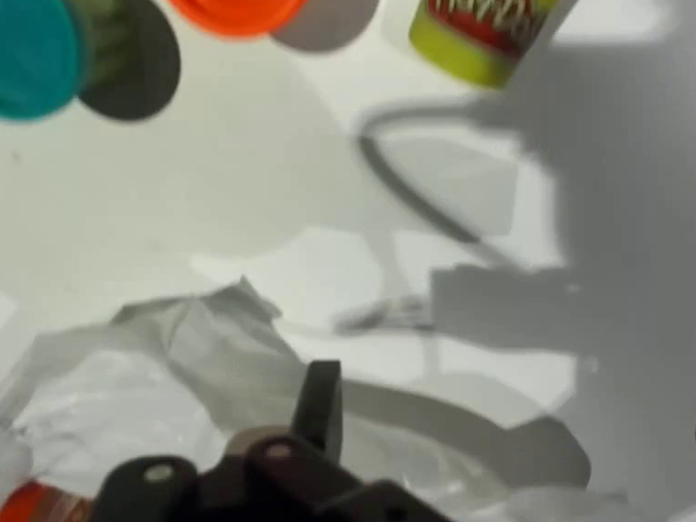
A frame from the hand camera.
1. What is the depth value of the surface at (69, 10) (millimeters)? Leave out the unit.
216
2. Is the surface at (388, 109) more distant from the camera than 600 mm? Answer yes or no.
no
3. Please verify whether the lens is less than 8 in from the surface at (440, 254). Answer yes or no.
no
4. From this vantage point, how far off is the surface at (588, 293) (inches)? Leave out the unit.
10.8
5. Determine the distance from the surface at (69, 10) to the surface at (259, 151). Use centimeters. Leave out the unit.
8.5
